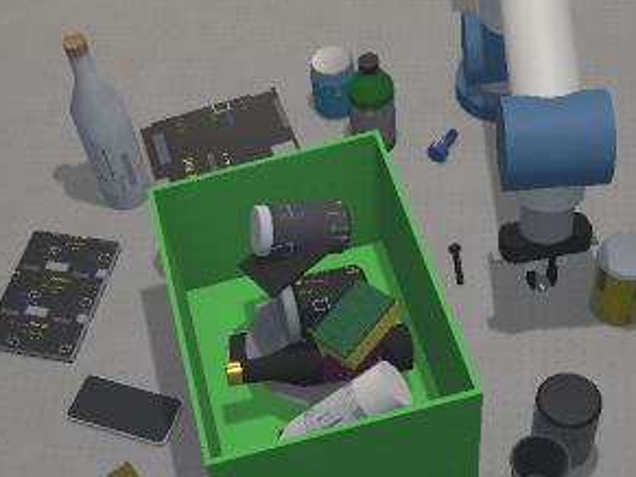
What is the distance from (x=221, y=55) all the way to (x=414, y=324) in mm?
632

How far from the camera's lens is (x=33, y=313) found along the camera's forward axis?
1522mm

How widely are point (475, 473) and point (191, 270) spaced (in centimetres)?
48.0

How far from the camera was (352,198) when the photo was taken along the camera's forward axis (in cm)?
147.3

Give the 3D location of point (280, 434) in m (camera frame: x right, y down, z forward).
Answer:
(-0.046, 0.245, 1.357)

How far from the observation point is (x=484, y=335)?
4.756 ft

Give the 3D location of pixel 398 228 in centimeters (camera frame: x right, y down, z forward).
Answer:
(10.1, -1.2, 138.7)

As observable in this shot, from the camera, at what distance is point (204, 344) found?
1478 mm

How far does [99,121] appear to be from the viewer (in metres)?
1.500

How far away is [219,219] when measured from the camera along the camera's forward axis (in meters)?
1.440

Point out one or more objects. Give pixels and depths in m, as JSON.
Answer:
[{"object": "bottle", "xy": [318, 364], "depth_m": 1.333}, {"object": "sponge", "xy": [357, 324], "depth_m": 1.251}, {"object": "jar", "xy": [300, 226], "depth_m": 1.326}]

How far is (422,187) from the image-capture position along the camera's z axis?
5.311 ft

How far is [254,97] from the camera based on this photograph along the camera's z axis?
1751 millimetres
